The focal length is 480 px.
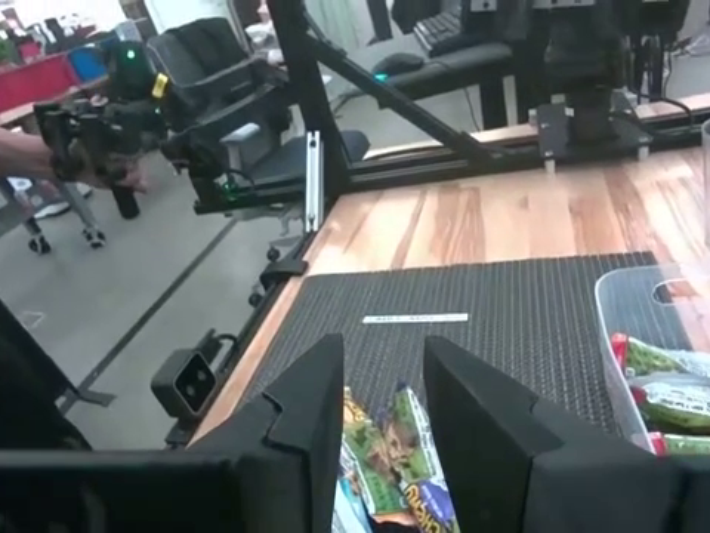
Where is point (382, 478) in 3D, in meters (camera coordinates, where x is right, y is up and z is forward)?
(0.017, -0.135, 0.305)

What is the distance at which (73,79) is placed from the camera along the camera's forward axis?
3162mm

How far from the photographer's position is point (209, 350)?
0.457 metres

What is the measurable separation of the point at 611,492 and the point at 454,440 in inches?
1.67

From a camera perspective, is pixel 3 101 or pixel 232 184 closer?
pixel 232 184

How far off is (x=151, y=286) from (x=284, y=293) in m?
2.332

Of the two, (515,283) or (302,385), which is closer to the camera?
(302,385)

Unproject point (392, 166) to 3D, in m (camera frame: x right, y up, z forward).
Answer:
(0.059, 0.159, 0.771)

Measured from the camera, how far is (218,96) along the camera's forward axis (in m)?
0.858

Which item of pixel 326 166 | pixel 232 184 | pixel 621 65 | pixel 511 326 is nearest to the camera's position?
pixel 511 326

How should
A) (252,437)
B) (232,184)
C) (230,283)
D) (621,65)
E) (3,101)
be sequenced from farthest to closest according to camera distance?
(3,101)
(230,283)
(232,184)
(621,65)
(252,437)

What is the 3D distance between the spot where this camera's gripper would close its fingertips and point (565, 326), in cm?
34.6

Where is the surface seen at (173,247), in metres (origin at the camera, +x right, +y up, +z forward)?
(-1.148, 0.116, 3.003)

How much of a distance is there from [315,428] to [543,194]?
0.604 m

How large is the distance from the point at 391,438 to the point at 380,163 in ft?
1.787

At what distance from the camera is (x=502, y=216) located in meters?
0.589

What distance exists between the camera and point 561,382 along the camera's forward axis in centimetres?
36.3

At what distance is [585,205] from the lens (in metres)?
0.562

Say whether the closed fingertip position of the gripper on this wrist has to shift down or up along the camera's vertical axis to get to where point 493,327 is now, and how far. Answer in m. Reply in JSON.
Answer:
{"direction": "down", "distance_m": 0.035}

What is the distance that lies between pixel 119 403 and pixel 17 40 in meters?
2.918

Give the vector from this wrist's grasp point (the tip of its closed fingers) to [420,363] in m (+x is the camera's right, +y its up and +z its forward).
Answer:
(0.050, -0.065, 0.309)

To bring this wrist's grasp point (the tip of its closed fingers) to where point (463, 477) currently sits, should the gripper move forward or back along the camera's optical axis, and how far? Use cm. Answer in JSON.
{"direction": "back", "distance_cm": 2.7}

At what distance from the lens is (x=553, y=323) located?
0.416 m

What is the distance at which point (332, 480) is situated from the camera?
0.273 ft

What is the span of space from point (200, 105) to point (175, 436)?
61.1 centimetres

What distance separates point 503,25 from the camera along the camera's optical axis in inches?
18.33

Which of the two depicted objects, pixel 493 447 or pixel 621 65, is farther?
pixel 621 65
